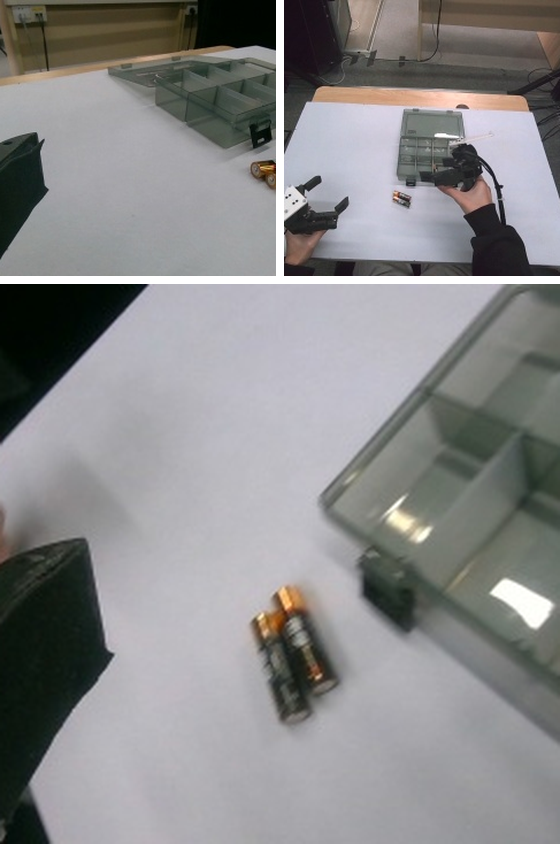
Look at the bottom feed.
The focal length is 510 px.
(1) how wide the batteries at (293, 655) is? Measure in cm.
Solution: Close to 2.6 cm.
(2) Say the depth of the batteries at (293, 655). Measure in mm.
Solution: The camera is 216 mm from the batteries at (293, 655).
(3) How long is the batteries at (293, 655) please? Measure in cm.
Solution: close to 5.4 cm
